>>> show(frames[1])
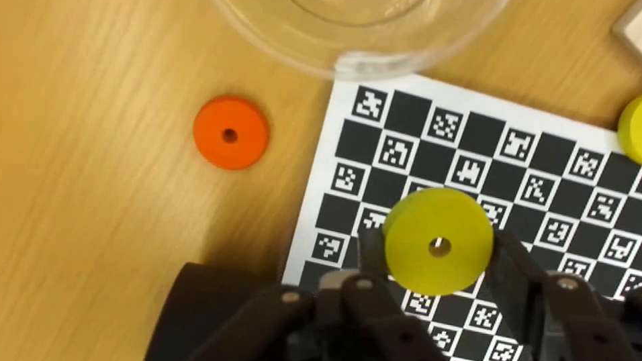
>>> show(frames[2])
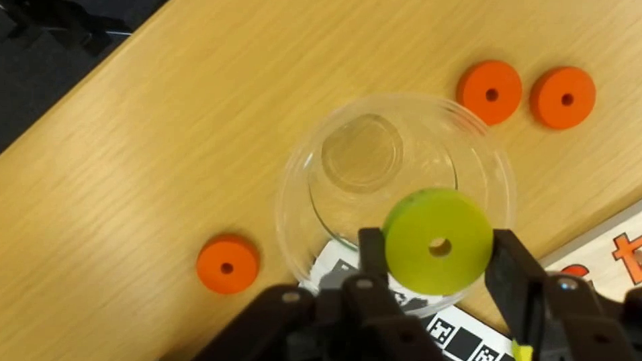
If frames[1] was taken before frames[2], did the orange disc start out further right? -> no
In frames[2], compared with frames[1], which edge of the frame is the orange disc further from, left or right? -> left
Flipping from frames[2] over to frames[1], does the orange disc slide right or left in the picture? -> left
